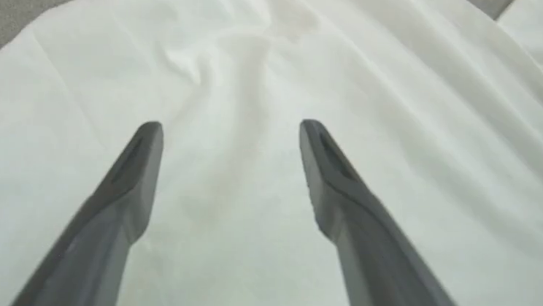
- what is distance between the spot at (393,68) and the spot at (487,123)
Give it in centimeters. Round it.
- Somewhere around 6 centimeters.
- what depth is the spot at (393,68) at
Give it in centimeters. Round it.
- 24 centimeters or so.
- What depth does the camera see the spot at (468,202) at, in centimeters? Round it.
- Its depth is about 22 centimeters.
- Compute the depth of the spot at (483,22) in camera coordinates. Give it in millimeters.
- Depth: 259 millimeters.
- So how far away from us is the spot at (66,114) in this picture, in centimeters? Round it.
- Roughly 19 centimeters.
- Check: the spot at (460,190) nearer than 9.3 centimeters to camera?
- No
